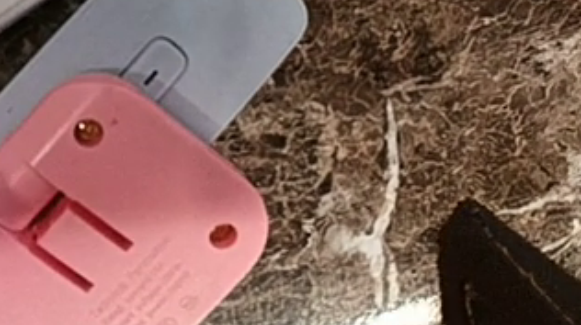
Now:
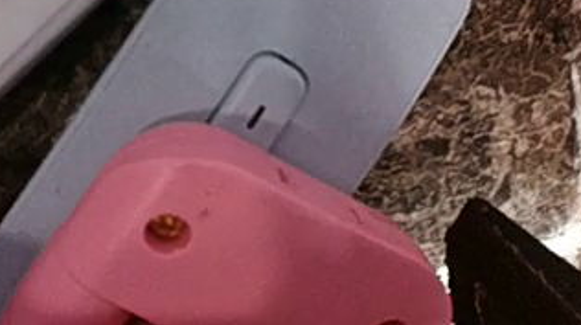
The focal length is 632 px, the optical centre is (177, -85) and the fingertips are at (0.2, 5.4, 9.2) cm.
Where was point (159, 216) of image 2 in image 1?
[86, 120]
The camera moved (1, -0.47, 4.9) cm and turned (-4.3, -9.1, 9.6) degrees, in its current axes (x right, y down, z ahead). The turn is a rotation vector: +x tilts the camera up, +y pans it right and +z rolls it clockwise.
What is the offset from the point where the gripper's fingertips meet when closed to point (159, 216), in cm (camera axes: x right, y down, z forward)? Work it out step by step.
Match in image 1: (86, 120)
Lens distortion: large, but it has little effect on this depth
Without the rotation = (86, 120) rotated by (4.3, 9.1, -9.6) degrees = (218, 71)
Parallax in y = 71 − 216 = -145 px
Pixels from centre = 71 − (-85) = 156 px
Depth = (focal length × move down − pixels from centre × move ahead) / parallax = (632 × (-0.47) − 156 × 4.9) / (-145) = (-297.04 − 764.4) / (-145) = -1061.44 / (-145) = 7.3 cm
Right of the camera ≈ -0.2 cm
Down from the camera ≈ 3.8 cm
Offset = (right, down, depth) − fingertips = (-0.2, 3.8, 7.3) − (0.2, 5.4, 9.2) = (-0.4, -1.6, -1.9) cm
If I closed now, would that point be between the fingertips? no
